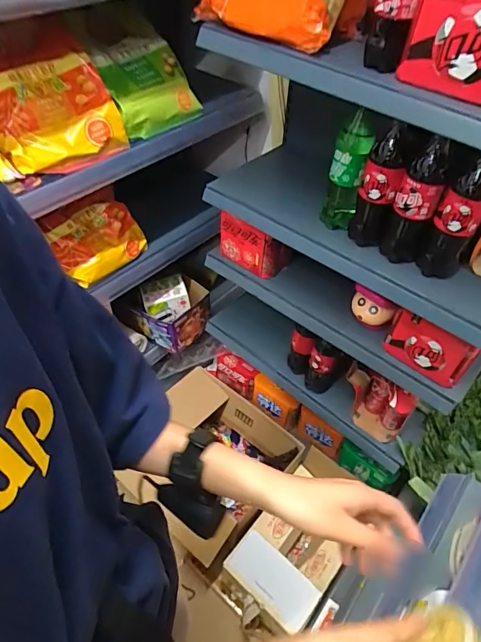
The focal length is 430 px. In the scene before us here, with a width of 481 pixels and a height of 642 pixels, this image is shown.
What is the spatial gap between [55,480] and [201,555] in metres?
0.96

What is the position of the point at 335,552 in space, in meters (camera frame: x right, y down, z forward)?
(0.260, 0.636, 1.152)

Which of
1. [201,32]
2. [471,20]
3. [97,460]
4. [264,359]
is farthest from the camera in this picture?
[264,359]

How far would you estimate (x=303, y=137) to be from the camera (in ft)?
3.57

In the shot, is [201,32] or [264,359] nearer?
[201,32]

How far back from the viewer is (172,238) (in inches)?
47.33

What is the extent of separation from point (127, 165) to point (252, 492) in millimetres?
753

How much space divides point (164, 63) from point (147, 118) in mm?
131

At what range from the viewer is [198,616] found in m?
1.20

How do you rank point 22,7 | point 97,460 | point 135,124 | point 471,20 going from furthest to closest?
1. point 135,124
2. point 22,7
3. point 471,20
4. point 97,460

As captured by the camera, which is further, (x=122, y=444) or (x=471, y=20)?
(x=471, y=20)

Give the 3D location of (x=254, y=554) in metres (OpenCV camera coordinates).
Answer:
(0.036, 0.607, 1.091)

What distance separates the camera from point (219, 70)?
1142 millimetres

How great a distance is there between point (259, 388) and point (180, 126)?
78.3 centimetres

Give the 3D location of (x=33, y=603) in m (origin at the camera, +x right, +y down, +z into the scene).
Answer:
(-0.131, 0.180, 0.265)

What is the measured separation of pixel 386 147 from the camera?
0.73m

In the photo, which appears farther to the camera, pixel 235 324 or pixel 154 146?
pixel 235 324

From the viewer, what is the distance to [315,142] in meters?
1.08

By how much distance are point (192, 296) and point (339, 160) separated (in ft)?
2.18

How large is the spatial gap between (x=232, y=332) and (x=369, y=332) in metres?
0.47

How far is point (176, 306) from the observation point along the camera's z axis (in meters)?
1.31

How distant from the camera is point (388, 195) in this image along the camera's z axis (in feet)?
2.49

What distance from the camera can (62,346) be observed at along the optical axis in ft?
0.96
